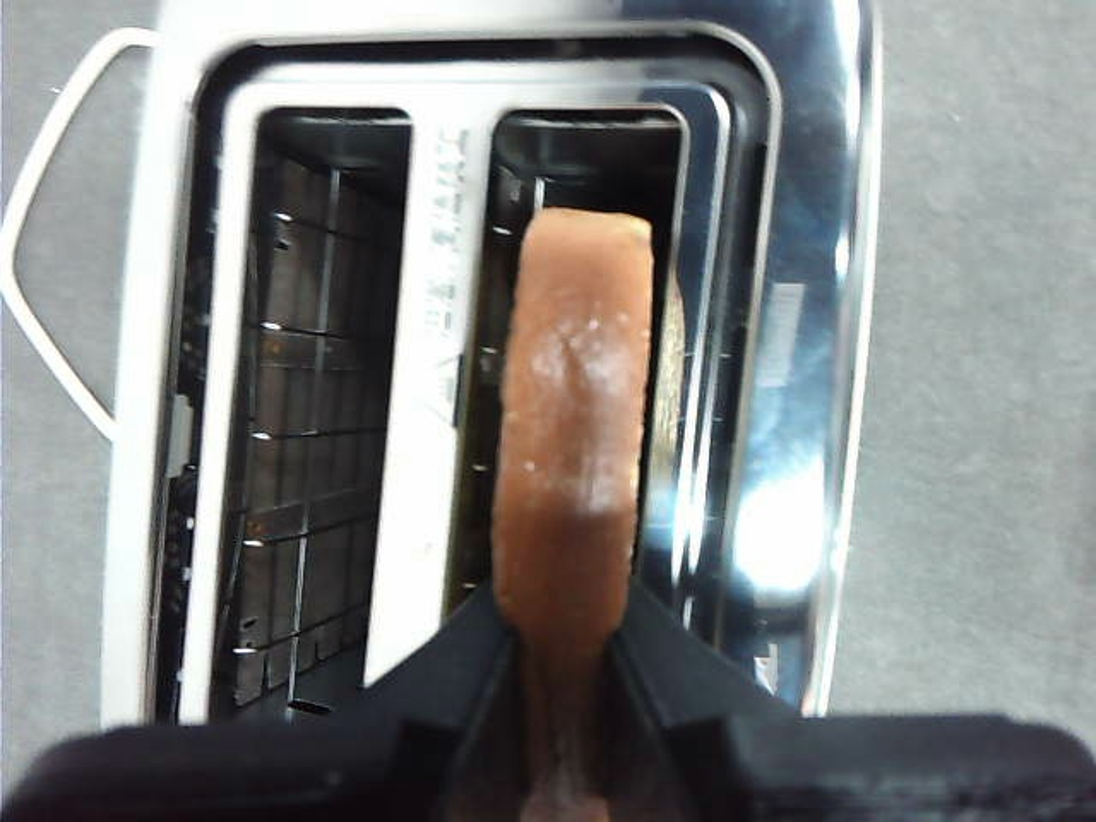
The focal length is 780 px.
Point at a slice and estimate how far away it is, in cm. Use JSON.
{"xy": [574, 411], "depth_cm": 8.7}
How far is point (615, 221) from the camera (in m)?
0.09
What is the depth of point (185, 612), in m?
0.17
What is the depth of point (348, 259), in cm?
20.4
